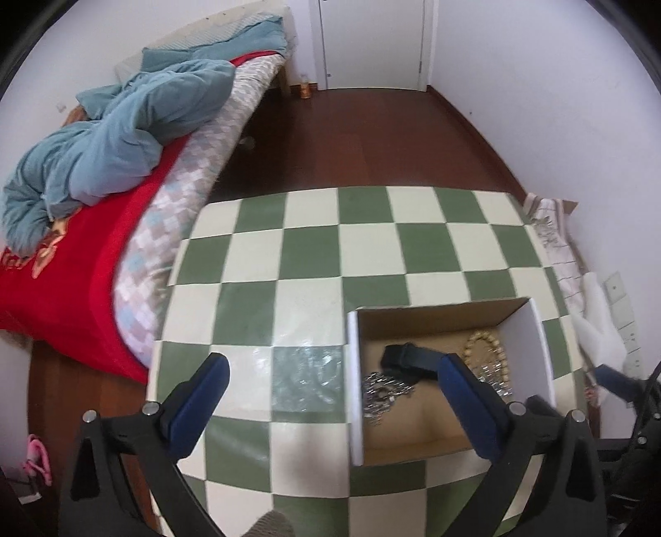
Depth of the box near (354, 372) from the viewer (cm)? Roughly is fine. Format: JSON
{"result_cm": 17}
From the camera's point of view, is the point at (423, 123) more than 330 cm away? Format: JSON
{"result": false}
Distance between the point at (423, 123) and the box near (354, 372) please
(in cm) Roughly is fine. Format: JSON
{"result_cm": 170}
